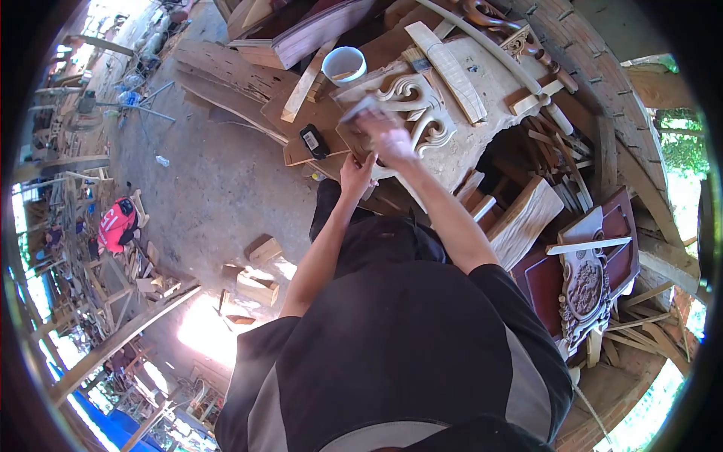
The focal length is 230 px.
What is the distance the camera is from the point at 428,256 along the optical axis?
46.7 cm

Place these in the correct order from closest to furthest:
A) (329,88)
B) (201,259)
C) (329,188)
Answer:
(329,88), (329,188), (201,259)

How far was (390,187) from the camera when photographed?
0.787m

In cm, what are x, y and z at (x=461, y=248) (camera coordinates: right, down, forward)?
(18.7, 3.2, 41.0)

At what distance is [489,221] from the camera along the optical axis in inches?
25.63

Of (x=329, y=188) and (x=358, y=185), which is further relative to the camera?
(x=329, y=188)

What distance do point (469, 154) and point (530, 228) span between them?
0.296 metres

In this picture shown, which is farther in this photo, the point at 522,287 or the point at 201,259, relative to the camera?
the point at 201,259

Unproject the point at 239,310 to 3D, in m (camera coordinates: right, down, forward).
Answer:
(-1.158, 0.740, 1.851)

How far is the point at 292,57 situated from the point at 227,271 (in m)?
1.811

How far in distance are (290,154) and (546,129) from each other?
100.6 cm

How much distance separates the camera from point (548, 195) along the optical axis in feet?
1.750

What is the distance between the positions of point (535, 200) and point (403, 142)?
440 mm

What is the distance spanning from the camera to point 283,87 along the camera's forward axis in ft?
2.055

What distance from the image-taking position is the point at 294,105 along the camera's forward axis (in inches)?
19.41

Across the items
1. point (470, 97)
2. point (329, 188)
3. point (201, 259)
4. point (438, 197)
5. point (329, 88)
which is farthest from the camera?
point (201, 259)

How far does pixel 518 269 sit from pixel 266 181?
5.208ft

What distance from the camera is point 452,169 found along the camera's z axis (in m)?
0.608

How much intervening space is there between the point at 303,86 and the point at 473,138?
1.620ft

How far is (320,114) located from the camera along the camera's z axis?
0.623m

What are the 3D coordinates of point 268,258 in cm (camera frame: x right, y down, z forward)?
(-73.2, 20.7, 167.7)

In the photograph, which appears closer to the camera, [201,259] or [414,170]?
[414,170]

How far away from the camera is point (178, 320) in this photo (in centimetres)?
208.9
